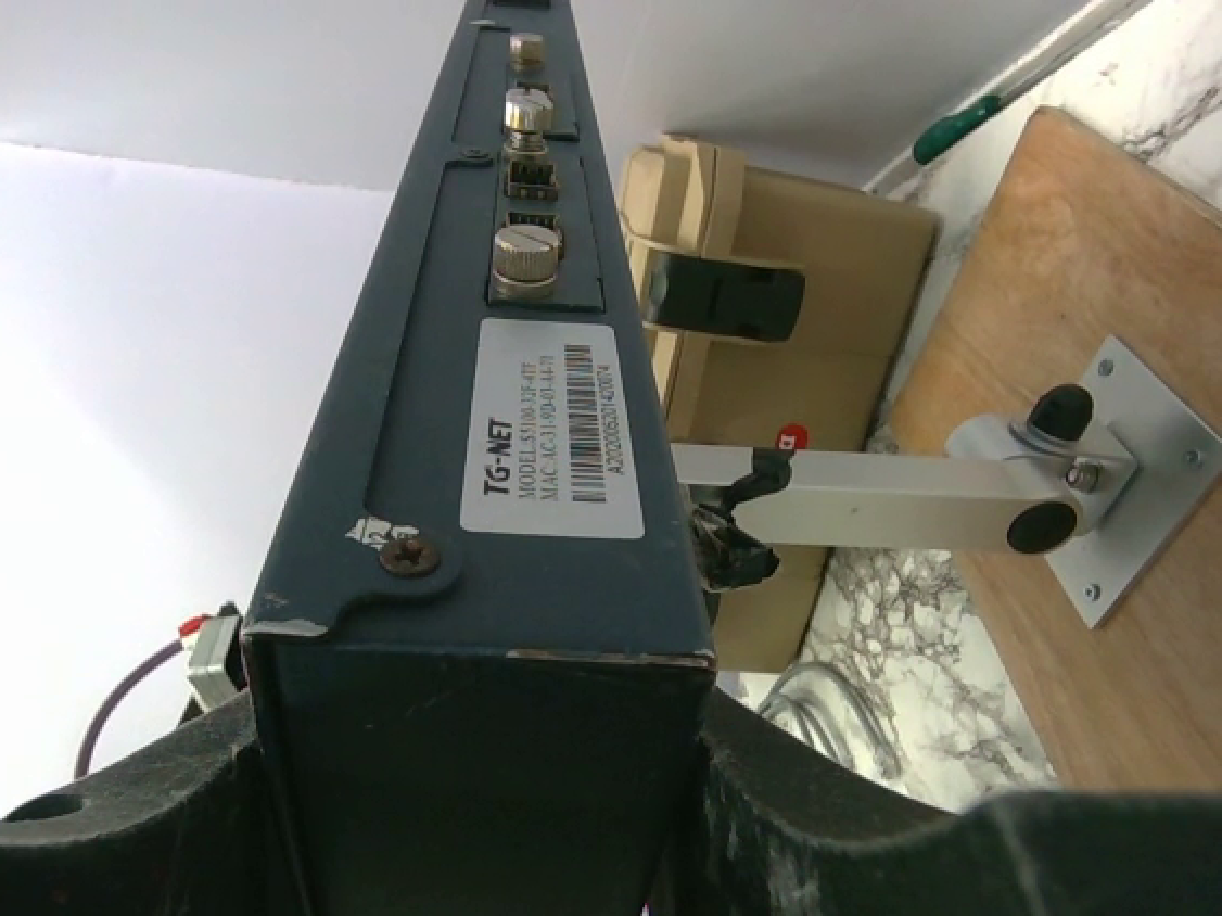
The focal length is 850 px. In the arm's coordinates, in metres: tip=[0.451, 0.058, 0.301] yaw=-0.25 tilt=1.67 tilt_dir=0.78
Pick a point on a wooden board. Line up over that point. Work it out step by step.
Wooden board: pixel (1095, 248)
Spot straight below the gripper: right of the image
Offset right in the image ≈ 0.112 m, ignoring height (the point only appears left of the landing spot because of the viewpoint)
Offset up in the image ≈ 0.309 m
Image right, in the arm's axes = (cos(yaw), sin(yaw)) = (cos(-0.25), sin(-0.25)) = (0.969, -0.247)
Image up, in the arm's axes = (-sin(yaw), cos(yaw)) = (0.247, 0.969)
Move = offset right × image right + offset up × image up = 0.112 × (0.969, -0.247) + 0.309 × (0.247, 0.969) = (0.185, 0.272) m
Goal = tip + move = (0.451, 0.058) + (0.185, 0.272) = (0.636, 0.330) m
Length of the move = √(0.185² + 0.272²) = 0.329 m
Lined up before the move (within 0.02 m)? 0.329 ≥ 0.02, so no
